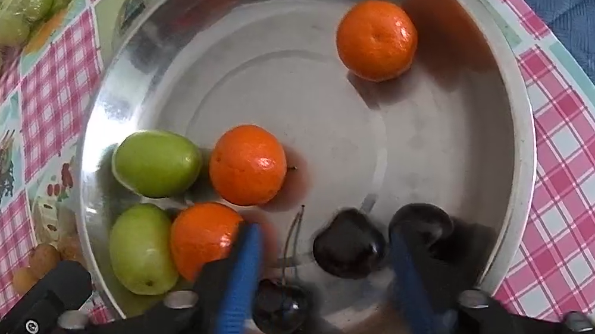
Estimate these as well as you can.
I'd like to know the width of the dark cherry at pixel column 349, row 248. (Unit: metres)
Around 0.027 m across.

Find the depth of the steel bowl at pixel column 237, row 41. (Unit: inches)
8.1 in from the camera.

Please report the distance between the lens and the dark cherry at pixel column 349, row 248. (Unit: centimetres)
Close to 13.5 cm.

